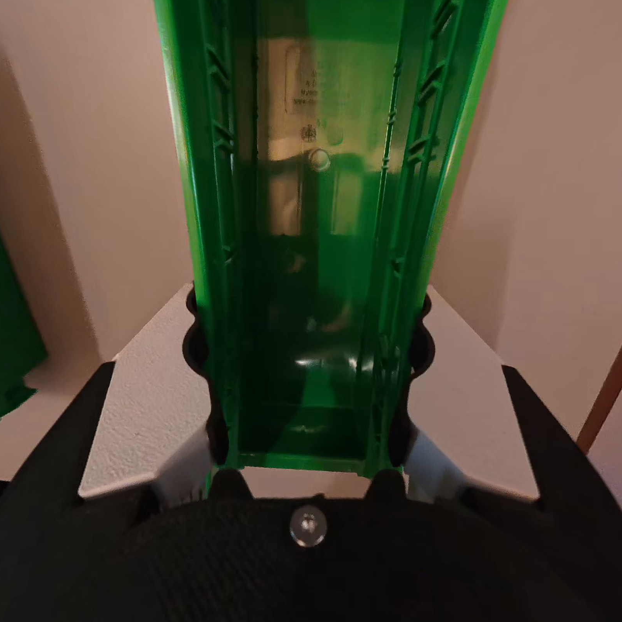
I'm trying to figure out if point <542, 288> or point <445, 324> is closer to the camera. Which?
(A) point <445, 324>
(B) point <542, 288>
(A)
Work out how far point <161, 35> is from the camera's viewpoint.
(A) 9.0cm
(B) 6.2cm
(A)
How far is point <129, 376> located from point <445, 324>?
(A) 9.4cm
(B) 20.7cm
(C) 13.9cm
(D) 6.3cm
(A)
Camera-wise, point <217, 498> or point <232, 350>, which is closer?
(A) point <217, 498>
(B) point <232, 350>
(A)
